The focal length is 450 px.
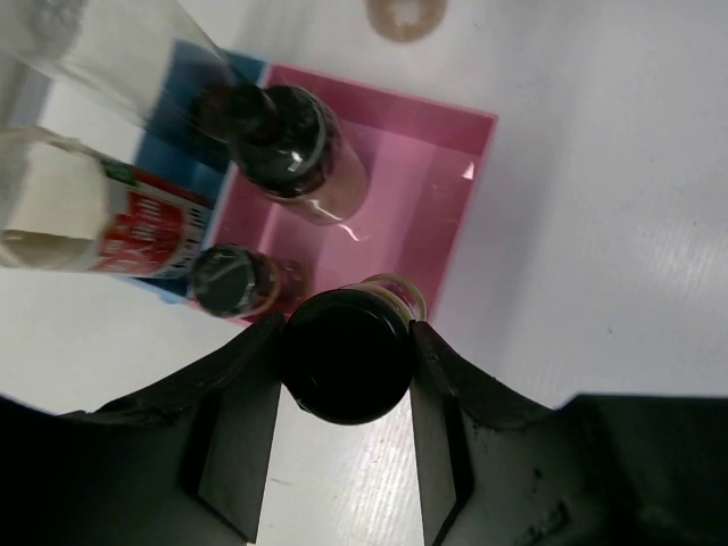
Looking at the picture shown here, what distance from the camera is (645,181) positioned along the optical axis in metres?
0.308

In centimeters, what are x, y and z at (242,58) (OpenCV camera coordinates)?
(-7.9, -14.3, 29.1)

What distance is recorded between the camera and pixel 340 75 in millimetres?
352

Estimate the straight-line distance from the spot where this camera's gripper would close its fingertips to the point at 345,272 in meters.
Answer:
0.189

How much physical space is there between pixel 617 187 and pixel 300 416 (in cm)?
28.3

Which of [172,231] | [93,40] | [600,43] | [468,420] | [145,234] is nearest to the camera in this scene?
[468,420]

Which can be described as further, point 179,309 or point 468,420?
point 179,309

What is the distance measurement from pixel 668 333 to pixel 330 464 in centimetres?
25.4

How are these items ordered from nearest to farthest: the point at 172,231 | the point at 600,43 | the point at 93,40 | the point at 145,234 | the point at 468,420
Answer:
the point at 468,420, the point at 93,40, the point at 145,234, the point at 172,231, the point at 600,43

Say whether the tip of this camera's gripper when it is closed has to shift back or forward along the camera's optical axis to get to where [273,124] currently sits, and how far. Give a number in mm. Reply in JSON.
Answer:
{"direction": "forward", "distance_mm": 62}

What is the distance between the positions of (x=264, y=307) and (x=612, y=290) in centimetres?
23.4

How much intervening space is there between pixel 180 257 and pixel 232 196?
2.05 inches

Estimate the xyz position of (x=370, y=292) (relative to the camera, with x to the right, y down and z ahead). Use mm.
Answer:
(2, 5, 139)

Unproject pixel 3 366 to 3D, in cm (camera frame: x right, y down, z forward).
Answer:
(-31.5, 7.8, 38.7)

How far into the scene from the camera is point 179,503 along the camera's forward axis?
66 mm

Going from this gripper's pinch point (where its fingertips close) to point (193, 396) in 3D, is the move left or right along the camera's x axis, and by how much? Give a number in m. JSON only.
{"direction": "left", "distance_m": 0.024}

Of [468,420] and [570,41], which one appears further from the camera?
[570,41]

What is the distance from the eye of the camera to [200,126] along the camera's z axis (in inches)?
10.32

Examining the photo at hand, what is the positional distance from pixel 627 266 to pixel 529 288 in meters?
0.067

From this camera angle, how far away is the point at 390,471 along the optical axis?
32.3 cm

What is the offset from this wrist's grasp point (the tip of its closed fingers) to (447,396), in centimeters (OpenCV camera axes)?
(2.2, 0.6, -6.5)

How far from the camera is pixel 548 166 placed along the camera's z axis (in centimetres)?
32.0

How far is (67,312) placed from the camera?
0.379 metres

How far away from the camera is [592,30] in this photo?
321 mm

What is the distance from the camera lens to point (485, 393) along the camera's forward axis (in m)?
0.084

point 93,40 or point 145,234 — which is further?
point 145,234

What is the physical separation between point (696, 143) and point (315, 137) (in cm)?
26.5
